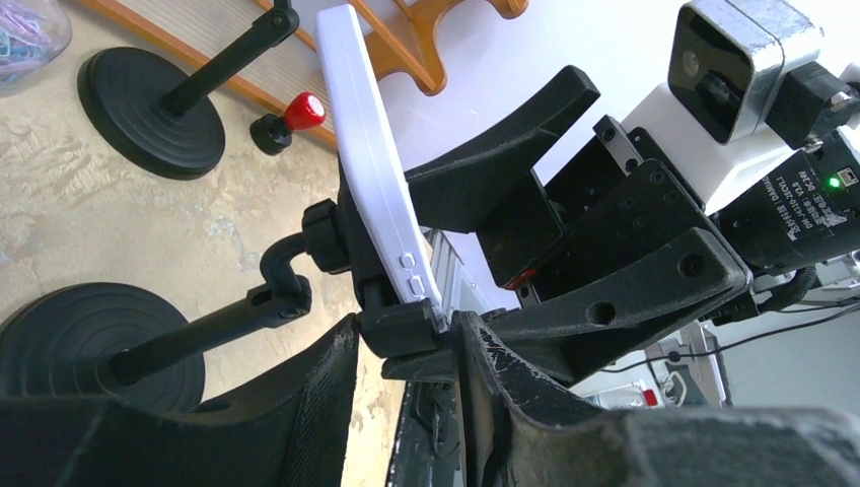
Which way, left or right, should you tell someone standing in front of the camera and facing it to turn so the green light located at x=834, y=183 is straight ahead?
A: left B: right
A
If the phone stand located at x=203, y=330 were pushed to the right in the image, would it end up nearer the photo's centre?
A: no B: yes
B
